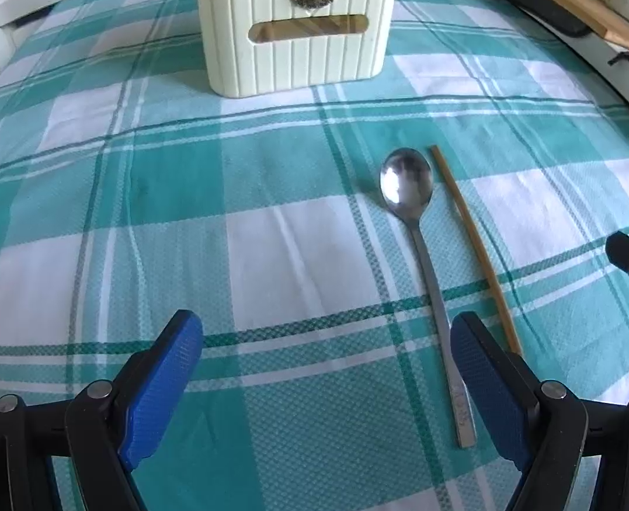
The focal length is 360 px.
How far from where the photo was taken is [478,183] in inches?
9.43

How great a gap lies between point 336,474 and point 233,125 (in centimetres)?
24.1

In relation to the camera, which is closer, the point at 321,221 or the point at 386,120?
the point at 321,221

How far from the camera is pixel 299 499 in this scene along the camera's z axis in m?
0.137

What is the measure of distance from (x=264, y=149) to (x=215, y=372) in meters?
0.155

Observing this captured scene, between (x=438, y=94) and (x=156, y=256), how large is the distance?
27.2cm

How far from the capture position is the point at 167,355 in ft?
0.297

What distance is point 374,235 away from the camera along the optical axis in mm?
213

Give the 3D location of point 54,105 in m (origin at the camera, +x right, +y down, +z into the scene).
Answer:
(-0.268, -0.143, 0.274)

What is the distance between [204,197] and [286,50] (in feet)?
0.443

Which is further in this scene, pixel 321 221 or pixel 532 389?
pixel 321 221

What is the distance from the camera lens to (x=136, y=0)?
0.419 m

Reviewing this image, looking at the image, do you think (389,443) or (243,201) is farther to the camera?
(243,201)

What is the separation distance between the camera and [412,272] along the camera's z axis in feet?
0.659

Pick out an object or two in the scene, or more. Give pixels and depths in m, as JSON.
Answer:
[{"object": "single wooden chopstick", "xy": [478, 244], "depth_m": 0.207}, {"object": "cream utensil holder", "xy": [301, 18], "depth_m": 0.229}, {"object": "metal spoon", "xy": [407, 184], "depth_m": 0.215}, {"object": "teal checked tablecloth", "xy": [187, 194], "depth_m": 0.223}]

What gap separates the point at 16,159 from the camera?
236mm

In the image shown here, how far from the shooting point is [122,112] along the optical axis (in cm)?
26.6

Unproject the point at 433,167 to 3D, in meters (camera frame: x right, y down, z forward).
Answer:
(0.085, -0.062, 0.244)
